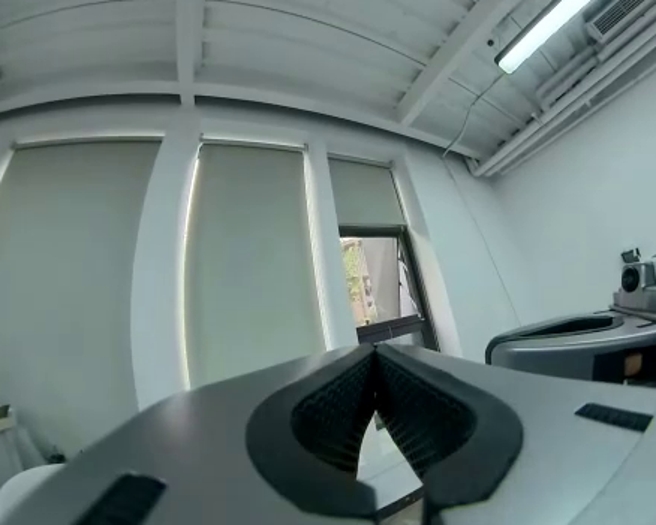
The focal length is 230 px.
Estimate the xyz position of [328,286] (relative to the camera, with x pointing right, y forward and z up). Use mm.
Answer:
(3, 1246, -131)

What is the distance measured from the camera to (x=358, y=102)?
1520 mm

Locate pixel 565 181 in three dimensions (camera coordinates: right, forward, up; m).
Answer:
(2.328, 1.402, 0.771)

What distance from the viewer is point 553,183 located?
1522 millimetres

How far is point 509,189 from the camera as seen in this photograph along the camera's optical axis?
198.4 centimetres

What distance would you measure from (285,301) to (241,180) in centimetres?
83.6

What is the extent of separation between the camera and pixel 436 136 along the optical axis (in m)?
1.750

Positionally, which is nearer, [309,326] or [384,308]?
[309,326]

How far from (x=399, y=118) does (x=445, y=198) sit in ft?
2.671

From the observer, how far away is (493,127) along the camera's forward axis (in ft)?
5.838

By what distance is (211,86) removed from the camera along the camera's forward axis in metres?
1.155

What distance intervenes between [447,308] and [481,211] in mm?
1190

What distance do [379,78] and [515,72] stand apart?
1.251 m

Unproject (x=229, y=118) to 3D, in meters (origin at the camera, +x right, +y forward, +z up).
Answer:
(-0.701, 1.342, 0.943)

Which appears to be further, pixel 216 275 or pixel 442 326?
pixel 442 326

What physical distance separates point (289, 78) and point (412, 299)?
190.0 centimetres

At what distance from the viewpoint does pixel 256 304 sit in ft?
4.145

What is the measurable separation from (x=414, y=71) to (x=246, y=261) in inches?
71.26

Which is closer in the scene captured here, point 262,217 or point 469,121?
point 262,217

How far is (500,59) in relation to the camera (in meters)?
0.856

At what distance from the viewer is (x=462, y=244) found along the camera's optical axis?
65.03 inches
